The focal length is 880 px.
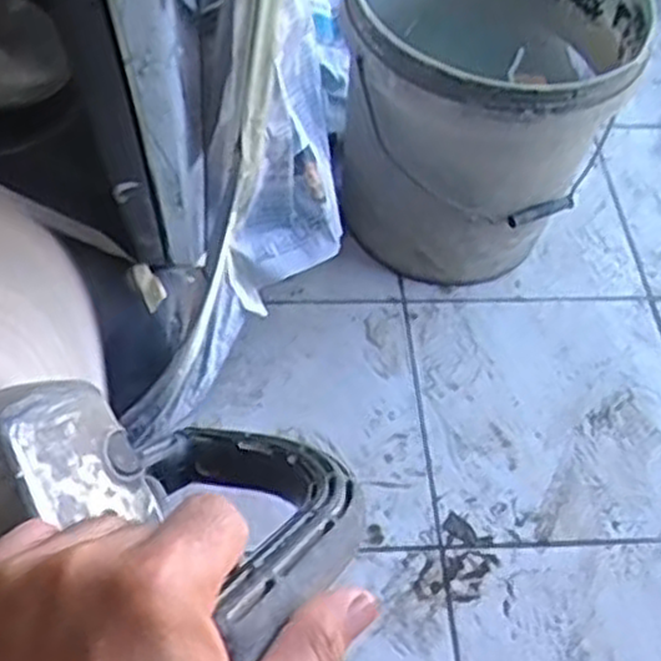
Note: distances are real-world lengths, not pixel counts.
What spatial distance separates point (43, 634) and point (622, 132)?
1087 millimetres

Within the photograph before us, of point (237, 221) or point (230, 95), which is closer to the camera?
point (230, 95)

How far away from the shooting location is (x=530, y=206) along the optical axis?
906 millimetres

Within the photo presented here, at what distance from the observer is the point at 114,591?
249 mm

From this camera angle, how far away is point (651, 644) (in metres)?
0.820

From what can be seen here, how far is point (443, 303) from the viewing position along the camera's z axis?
1.013 m

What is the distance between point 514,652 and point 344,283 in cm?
43.8

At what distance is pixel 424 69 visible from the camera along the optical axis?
76.4 cm

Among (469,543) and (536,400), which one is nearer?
(469,543)

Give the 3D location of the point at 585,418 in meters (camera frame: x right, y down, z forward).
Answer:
(0.273, 0.094, 0.948)

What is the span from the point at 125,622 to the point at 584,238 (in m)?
0.915

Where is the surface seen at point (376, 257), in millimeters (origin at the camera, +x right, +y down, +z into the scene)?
(53, -85, 1025)

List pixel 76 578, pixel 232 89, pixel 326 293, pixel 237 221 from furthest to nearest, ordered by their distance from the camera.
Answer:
pixel 326 293 > pixel 237 221 > pixel 232 89 > pixel 76 578

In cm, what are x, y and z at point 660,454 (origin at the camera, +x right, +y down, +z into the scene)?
(34.8, 13.1, 93.5)

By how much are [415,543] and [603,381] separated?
0.287 m

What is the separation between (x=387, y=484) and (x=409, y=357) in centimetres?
15.4

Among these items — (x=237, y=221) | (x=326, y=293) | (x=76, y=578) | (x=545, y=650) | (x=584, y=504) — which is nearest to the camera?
(x=76, y=578)

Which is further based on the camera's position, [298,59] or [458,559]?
[458,559]

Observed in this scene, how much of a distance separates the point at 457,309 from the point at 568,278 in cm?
14.1

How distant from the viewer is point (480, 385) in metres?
0.951

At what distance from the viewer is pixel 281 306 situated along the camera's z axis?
3.256 ft

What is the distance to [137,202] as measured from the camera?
43.7 cm

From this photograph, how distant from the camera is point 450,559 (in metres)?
0.850
